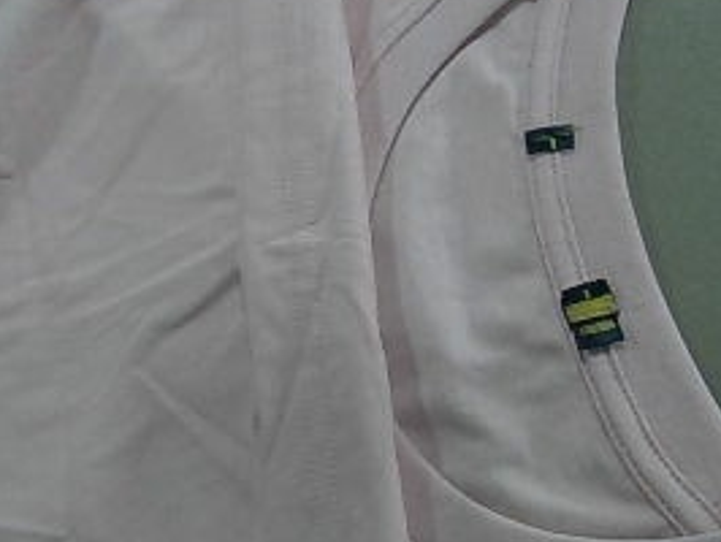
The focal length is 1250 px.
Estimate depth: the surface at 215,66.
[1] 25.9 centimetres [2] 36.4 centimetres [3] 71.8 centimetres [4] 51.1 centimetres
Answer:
[2]
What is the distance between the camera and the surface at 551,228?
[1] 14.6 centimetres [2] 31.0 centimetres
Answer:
[2]
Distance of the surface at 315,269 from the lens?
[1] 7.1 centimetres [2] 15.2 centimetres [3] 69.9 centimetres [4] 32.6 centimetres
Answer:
[4]
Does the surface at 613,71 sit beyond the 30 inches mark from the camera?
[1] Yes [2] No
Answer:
[2]
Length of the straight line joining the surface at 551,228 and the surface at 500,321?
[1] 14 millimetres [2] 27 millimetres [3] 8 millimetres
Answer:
[2]
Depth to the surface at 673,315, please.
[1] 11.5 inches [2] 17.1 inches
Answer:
[1]
